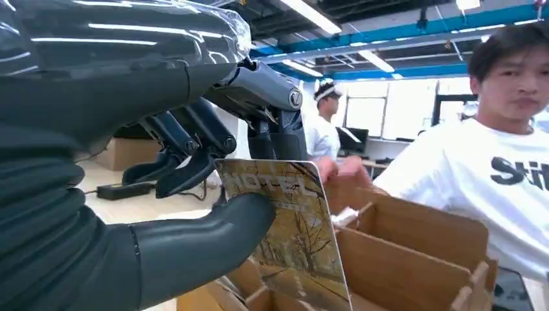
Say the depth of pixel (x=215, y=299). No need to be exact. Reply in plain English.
I'd estimate 0.21 metres.
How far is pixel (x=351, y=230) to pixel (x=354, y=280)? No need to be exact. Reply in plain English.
Approximately 0.04 metres.
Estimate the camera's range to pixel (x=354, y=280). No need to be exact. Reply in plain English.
Around 0.23 metres.
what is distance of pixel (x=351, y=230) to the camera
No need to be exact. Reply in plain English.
The camera is 0.23 metres from pixel (x=351, y=230).
